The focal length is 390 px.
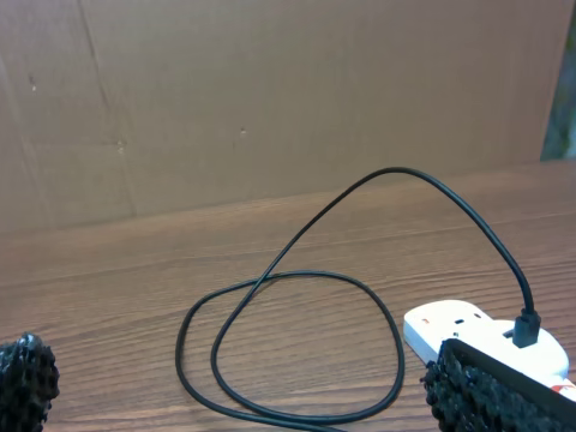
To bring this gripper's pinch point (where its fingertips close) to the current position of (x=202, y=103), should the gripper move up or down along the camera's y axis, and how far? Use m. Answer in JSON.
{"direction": "up", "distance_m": 0.201}

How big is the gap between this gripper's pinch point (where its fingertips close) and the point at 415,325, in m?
0.255

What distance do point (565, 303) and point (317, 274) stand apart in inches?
8.79

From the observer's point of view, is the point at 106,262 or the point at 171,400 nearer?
the point at 171,400

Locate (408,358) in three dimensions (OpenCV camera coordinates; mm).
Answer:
(95, 114, 322)

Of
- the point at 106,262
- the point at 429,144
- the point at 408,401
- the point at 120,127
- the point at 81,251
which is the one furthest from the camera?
the point at 429,144

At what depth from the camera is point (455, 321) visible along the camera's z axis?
31.9 centimetres

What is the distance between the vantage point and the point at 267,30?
1.761 ft

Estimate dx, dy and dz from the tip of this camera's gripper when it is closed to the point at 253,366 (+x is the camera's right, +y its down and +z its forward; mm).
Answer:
(-19, 92, 231)

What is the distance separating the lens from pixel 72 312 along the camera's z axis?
407 millimetres

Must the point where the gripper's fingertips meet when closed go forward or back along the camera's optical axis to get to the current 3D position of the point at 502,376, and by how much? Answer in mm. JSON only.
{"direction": "back", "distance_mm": 18}

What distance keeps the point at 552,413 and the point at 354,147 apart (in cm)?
57.6

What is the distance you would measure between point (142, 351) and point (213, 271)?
131 mm

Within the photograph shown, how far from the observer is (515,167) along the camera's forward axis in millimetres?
651

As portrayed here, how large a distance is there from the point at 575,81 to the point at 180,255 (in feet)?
2.161

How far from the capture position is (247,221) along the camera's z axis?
56.5 cm

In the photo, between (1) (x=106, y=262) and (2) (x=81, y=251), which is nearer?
(1) (x=106, y=262)

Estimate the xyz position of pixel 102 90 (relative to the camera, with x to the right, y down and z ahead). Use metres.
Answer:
(-0.271, -0.183, 0.541)

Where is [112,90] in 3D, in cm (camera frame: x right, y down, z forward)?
(-25.7, -18.3, 54.3)

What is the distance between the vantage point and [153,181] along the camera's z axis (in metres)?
0.605

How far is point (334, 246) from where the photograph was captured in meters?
0.484

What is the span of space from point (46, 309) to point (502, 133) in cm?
68.8

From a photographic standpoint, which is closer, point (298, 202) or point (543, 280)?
point (543, 280)

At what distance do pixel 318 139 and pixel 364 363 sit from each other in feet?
1.223

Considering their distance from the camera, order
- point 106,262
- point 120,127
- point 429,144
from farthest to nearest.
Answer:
point 429,144 → point 120,127 → point 106,262

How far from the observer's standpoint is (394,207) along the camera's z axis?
0.567m

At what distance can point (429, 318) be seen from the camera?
0.324 meters
